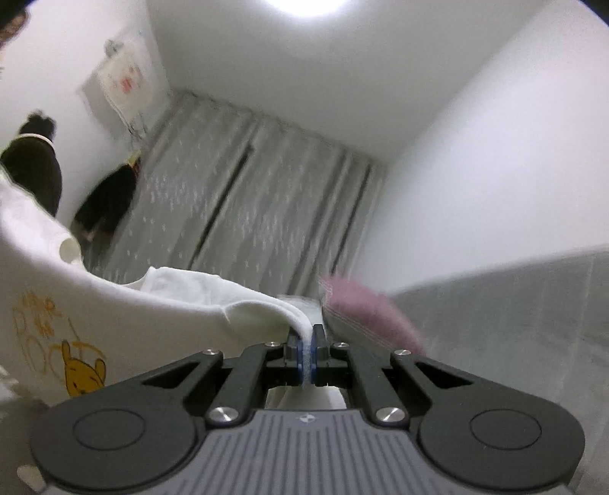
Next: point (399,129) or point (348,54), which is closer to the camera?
Point (348,54)
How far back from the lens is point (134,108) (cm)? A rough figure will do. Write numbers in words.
Two hundred ten centimetres
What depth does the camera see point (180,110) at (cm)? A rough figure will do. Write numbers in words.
Two hundred sixty-four centimetres
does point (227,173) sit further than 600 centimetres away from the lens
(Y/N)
N
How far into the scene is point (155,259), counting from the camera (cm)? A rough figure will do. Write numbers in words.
Two hundred thirty-six centimetres
